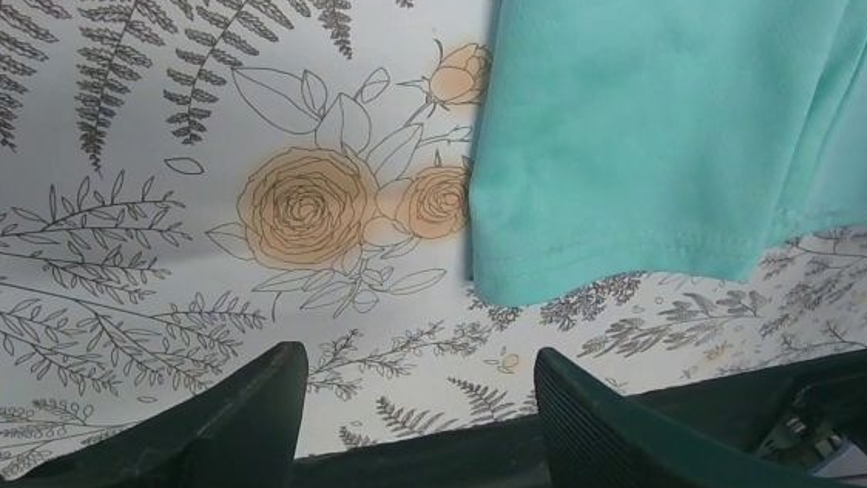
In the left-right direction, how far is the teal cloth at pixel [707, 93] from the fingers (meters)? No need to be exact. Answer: right: 0.10 m
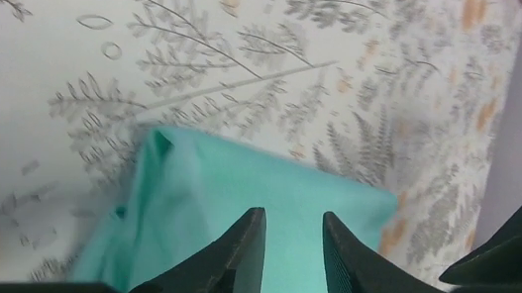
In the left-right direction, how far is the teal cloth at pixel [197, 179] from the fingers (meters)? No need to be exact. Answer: left: 0.04 m
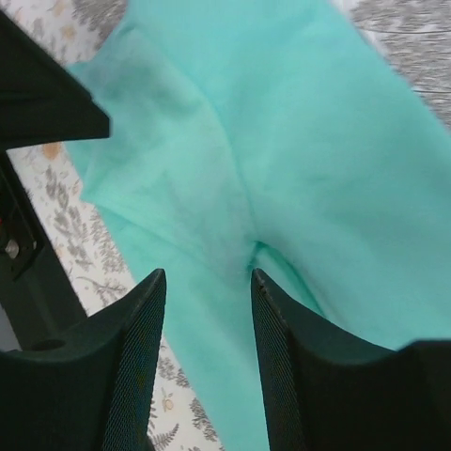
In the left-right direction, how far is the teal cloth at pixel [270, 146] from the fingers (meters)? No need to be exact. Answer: right: 0.04 m
